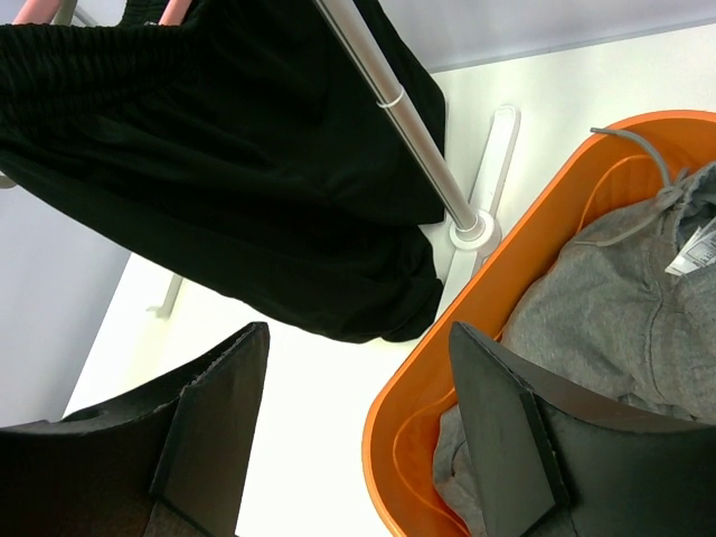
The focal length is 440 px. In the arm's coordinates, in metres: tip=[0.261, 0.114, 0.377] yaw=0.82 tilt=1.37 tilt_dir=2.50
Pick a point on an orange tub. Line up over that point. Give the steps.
Orange tub: pixel (608, 176)
Where the gripper would land: (521, 438)
Error right in the image ~ 0.124 m
Error up in the image ~ 0.201 m
Image right, in the arm's axes = (cos(yaw), sin(yaw)) = (cos(0.82), sin(0.82)) = (0.682, 0.731)
Image up, in the arm's axes = (-sin(yaw), cos(yaw)) = (-0.731, 0.682)
Move = error right * image right + error up * image up = 0.124 * (0.682, 0.731) + 0.201 * (-0.731, 0.682) = (-0.062, 0.228) m
Goal = tip + move = (0.261, 0.114) + (-0.062, 0.228) = (0.199, 0.342) m
Length of the move = sqrt((-0.062)**2 + 0.228**2) = 0.236 m
Lined up before moving (within 0.02 m)? 0.236 >= 0.02, so no
